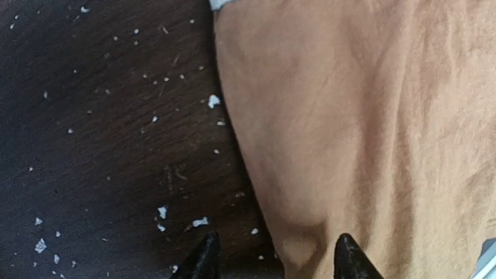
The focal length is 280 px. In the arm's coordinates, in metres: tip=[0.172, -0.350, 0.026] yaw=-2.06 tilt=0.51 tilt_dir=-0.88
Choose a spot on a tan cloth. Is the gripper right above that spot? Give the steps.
Tan cloth: pixel (377, 91)
Spot straight below the gripper: (269, 232)
Gap right in the image ≈ 0.046 m
Gap up in the image ≈ 0.058 m
Image right, in the arm's axes = (cos(yaw), sin(yaw)) = (cos(-2.06), sin(-2.06)) = (-0.470, -0.883)
Image up, in the arm's axes = (-sin(yaw), cos(yaw)) = (0.883, -0.470)
Move = gap right × image right + gap up × image up = 0.046 × (-0.470, -0.883) + 0.058 × (0.883, -0.470) = (0.030, -0.068) m
Target = tip + move = (0.172, -0.350) + (0.030, -0.068) = (0.202, -0.418) m
Length of the move = √(0.030² + (-0.068)²) = 0.074 m
Lined up (within 0.02 m)? 0.074 ≥ 0.02, so no
